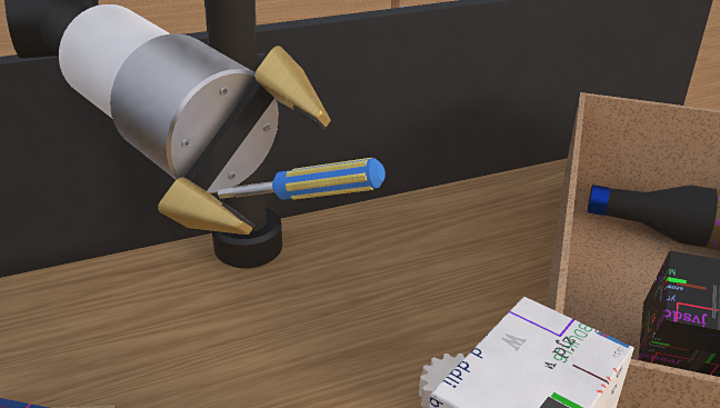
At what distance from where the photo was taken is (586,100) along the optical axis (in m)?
0.79

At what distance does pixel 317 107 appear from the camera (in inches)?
15.07

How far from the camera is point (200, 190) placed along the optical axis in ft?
1.28

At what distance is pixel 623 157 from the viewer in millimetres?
812

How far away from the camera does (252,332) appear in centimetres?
65.2

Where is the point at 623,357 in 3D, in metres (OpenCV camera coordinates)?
(0.137, 0.080, 0.390)

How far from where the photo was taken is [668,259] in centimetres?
57.1

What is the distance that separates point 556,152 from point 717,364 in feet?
1.57

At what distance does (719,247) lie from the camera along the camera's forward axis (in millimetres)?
741

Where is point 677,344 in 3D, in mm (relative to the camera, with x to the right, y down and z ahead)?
(242, 107, 572)

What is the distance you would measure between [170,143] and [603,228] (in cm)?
53.7

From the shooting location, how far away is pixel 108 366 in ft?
2.02

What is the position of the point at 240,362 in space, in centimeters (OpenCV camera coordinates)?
(-9.9, 13.2, 62.2)

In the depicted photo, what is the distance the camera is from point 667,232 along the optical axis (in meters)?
0.75
